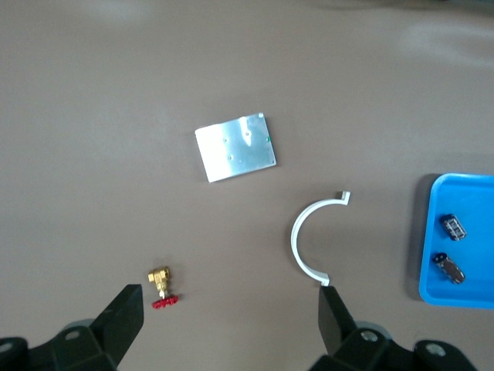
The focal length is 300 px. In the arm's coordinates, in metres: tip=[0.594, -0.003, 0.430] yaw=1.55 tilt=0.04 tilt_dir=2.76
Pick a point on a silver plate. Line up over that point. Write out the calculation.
Silver plate: pixel (235, 147)
Spot straight below the gripper: (241, 208)
Offset right in the image ≈ -0.008 m
Offset up in the image ≈ 0.119 m
Image right, in the arm's axes = (cos(yaw), sin(yaw)) = (cos(1.55), sin(1.55)) = (0.021, 1.000)
Image up, in the arm's axes = (-sin(yaw), cos(yaw)) = (-1.000, 0.021)
Move = offset right × image right + offset up × image up = -0.008 × (0.021, 1.000) + 0.119 × (-1.000, 0.021) = (-0.119, -0.006) m
Goal = tip + move = (0.594, -0.003) + (-0.119, -0.006) = (0.475, -0.009) m
Length of the move = √((-0.119)² + (-0.006)²) = 0.119 m
Already lined up (within 0.02 m)? 0.119 ≥ 0.02, so no
